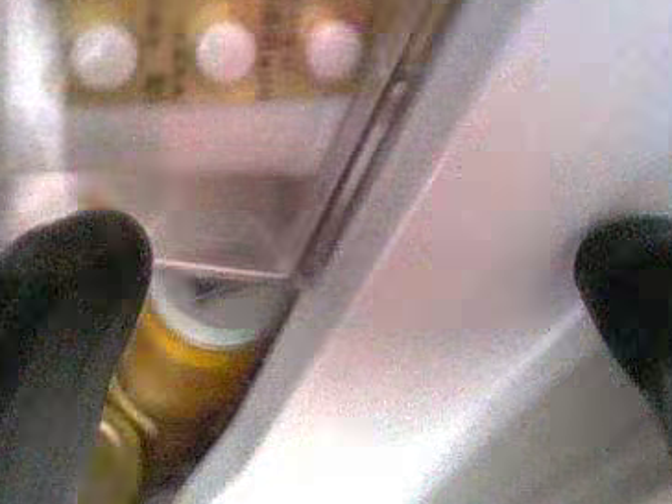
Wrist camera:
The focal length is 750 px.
Could you estimate how far the spot at (623, 65) is from the camera (centimetres)? Answer: 8.9
Which is closer: the spot at (482, 335), the spot at (645, 312)? Answer: spot at (645, 312)
What is the depth value of the spot at (656, 89) (centimetres)? Answer: 8.8
How far does the camera sit from the spot at (624, 58) (centimetres)? Answer: 9.0
Give me the depth of the spot at (456, 229). Give it in centimetres. Answer: 11.0
Range to the spot at (613, 303) (centimetres)? Answer: 9.8
